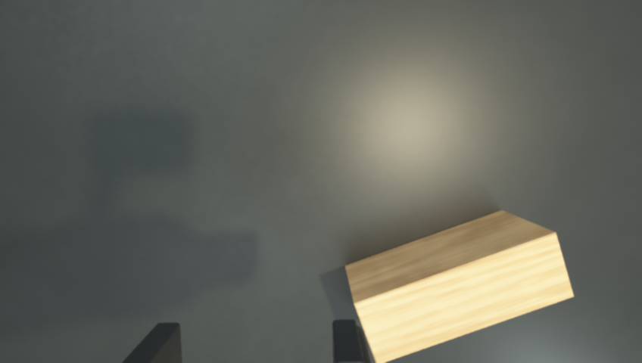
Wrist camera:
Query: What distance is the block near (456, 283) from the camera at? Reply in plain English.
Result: Roughly 8.1 inches from the viewpoint.
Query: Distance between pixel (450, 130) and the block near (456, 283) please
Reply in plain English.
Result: Looks like 4.2 inches.
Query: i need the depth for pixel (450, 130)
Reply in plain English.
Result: I'd say 10.1 inches.
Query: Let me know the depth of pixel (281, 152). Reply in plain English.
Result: About 10.1 inches.
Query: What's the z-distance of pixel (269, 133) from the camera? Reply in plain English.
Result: Its depth is about 10.0 inches.
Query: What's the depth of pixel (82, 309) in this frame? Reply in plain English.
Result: Close to 10.6 inches.
